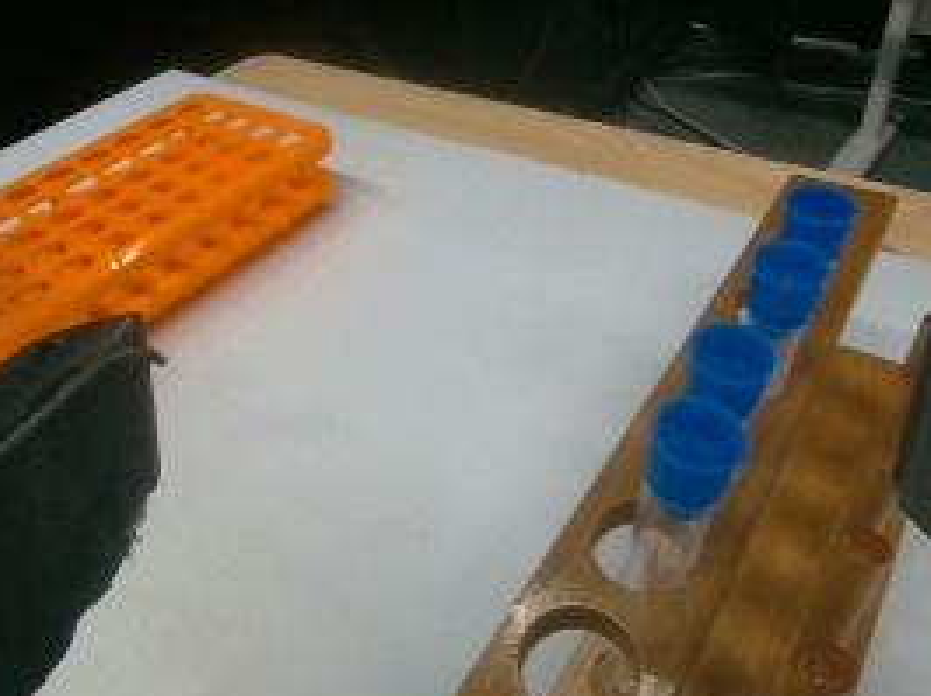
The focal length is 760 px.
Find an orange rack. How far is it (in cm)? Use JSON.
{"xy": [117, 232], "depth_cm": 36.0}
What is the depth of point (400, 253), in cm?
40.4
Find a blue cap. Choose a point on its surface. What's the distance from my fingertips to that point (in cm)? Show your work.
Where the fingertips would meet: at (506, 344), depth ≈ 11.2 cm
Blue cap: at (698, 449), depth ≈ 13.7 cm
Forward = object depth - fingertip depth = 13.7 - 11.2 = 2.5 cm
Right of the fingertips ≈ 3.7 cm
Down from the fingertips ≈ 2.1 cm
Straight-line distance = √(forward² + right² + down²) = √(2.5² + 3.7² + 2.1²) = 4.9 cm
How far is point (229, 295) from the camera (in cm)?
39.1
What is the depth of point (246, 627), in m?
0.247
